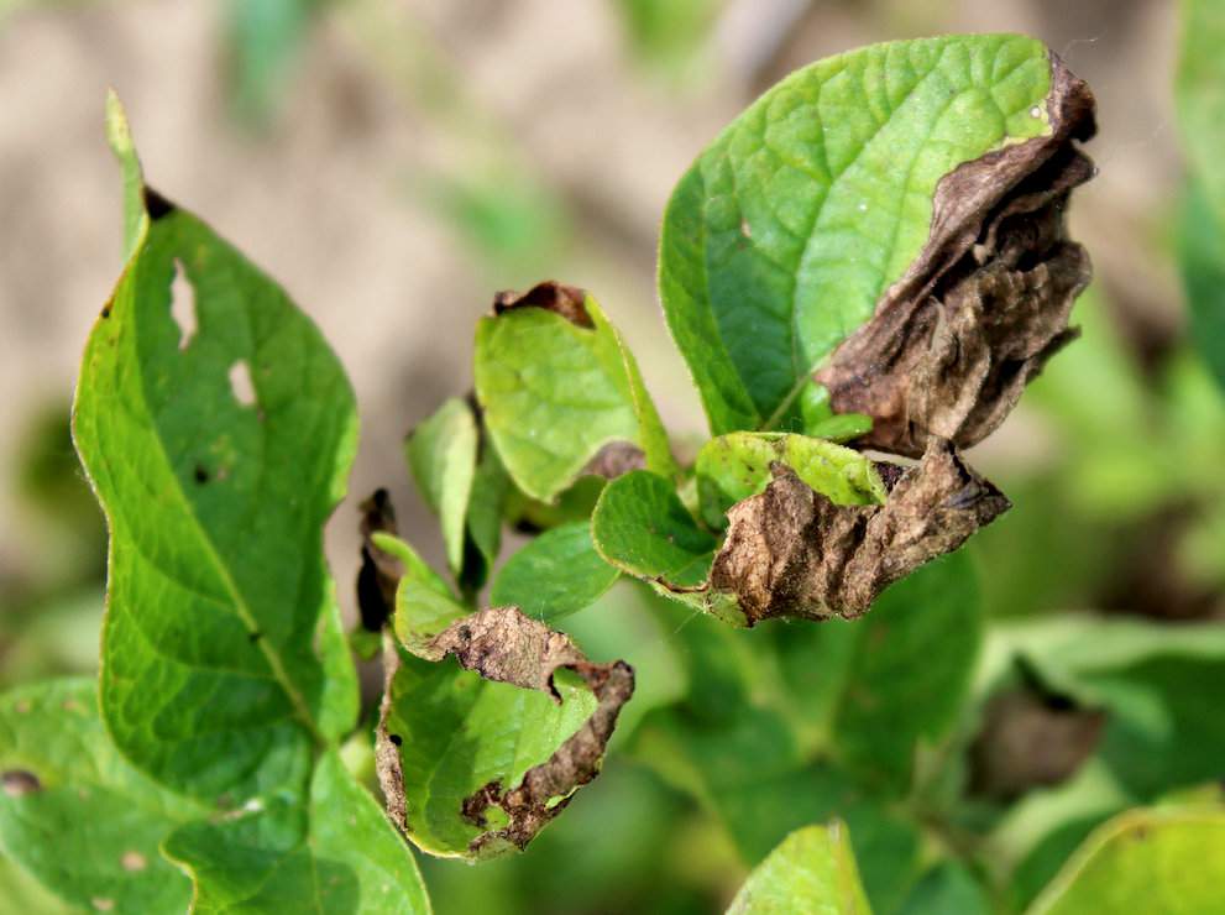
### distance from the brown withered leaf at <974, 292> to the small green leaflet at <216, 512>? Roughly is fine.
0.07 m

### From this vantage point, how far off is the brown withered leaf at <974, 292>? Roughly is fine.
0.17 m

### Estimate the distance from the camera to the small green leaflet at <216, 512>. Roughly is fine.
0.19 m

